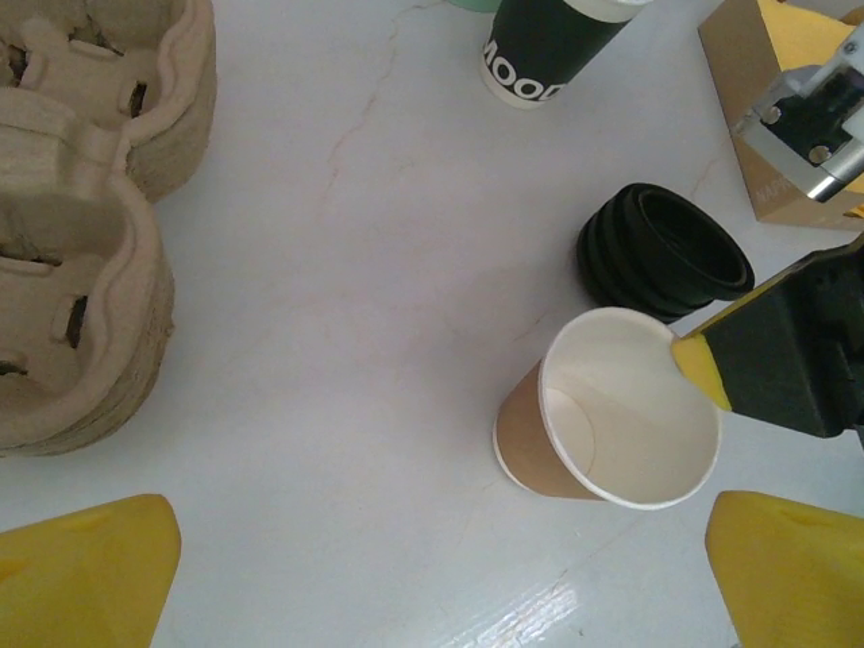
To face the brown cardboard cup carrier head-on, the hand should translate 14 cm left and 2 cm up.
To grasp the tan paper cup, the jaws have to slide right.
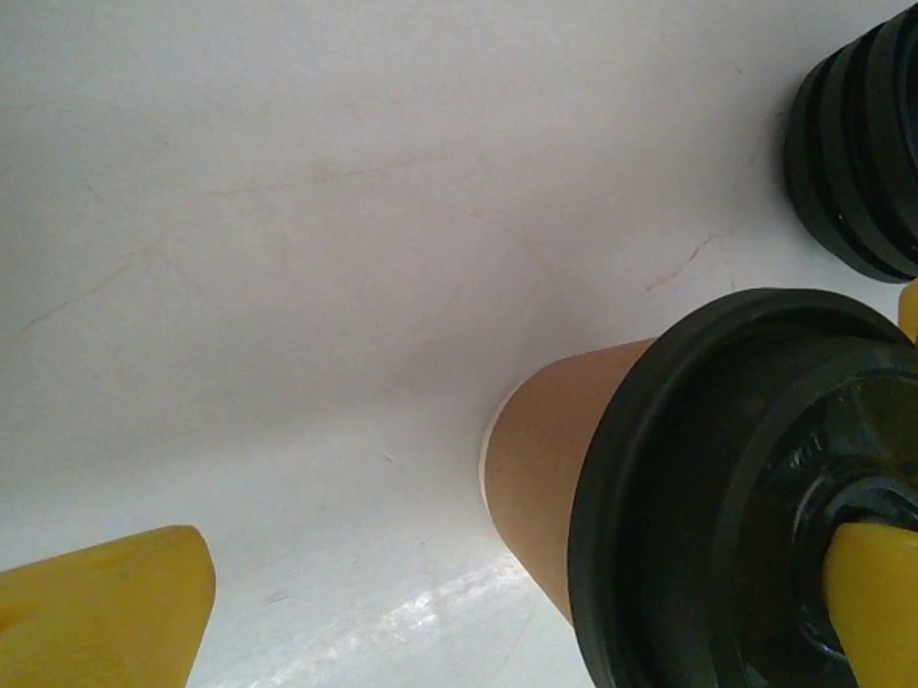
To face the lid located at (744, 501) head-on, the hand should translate 3 cm right and 1 cm up.
